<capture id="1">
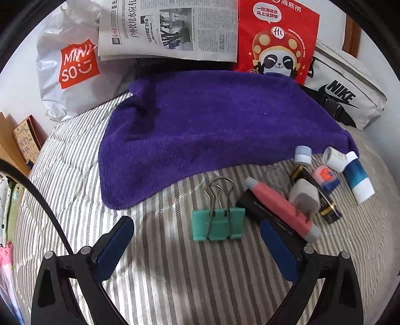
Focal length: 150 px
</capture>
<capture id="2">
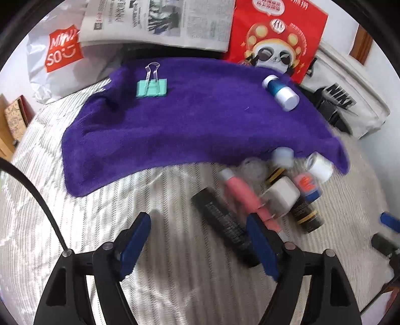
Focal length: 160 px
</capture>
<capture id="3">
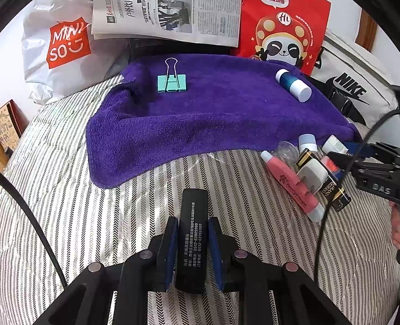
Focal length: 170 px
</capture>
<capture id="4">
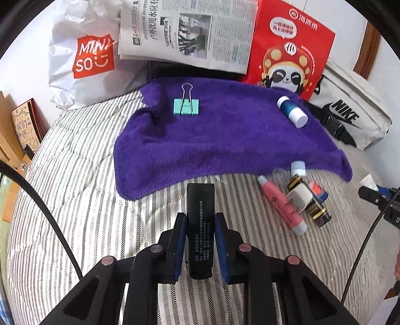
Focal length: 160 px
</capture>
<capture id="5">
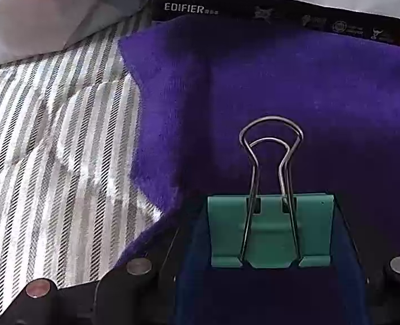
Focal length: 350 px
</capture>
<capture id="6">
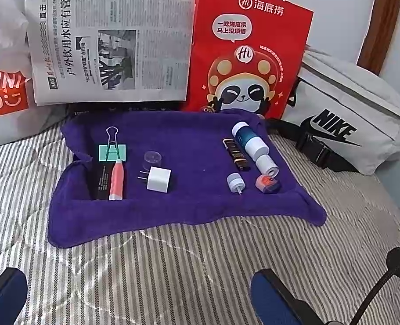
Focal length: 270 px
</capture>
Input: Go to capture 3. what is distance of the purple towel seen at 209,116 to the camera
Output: ~14.5 cm.
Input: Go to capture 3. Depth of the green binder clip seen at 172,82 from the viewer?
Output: ~22.7 cm.
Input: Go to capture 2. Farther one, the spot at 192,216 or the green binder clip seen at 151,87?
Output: The green binder clip seen at 151,87.
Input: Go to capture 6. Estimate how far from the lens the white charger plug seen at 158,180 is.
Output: ~35.9 cm.
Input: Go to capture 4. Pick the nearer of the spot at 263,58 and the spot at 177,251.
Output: The spot at 177,251.
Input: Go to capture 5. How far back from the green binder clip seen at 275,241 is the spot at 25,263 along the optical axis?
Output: ~3.8 cm.
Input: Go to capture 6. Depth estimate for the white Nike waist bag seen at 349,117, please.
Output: ~50.0 cm.
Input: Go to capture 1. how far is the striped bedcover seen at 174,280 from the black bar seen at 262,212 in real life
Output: ~9.1 cm.
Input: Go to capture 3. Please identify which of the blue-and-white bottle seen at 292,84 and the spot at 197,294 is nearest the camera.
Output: The spot at 197,294.
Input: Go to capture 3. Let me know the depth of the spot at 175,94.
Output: ~22.7 cm.
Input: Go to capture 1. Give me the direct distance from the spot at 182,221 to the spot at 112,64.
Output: ~29.1 cm.
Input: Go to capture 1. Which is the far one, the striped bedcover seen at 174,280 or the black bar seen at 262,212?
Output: The black bar.
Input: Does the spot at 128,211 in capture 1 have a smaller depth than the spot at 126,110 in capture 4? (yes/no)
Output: Yes.
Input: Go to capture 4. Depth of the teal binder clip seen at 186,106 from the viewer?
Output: ~25.8 cm.
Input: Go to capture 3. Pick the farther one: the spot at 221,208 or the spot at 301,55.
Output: The spot at 301,55.
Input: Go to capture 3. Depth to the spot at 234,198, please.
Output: ~14.0 cm.
